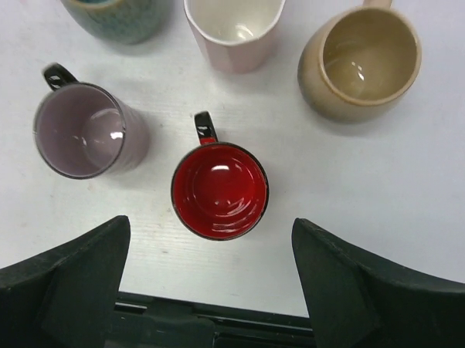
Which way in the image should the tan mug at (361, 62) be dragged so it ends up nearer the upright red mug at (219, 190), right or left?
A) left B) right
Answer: A)
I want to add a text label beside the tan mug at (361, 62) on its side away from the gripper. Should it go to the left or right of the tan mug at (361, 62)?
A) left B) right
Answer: B)
